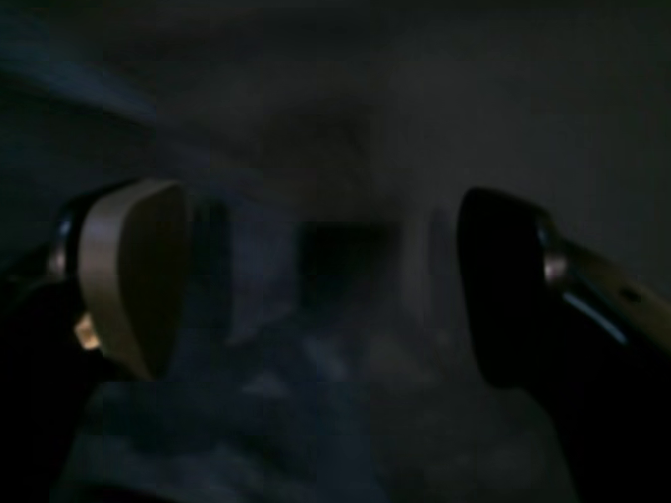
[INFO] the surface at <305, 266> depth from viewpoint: 6.5 in
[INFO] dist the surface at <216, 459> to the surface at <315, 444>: 1.5 in
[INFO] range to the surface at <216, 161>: 6.1 in
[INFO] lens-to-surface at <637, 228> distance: 7.0 in
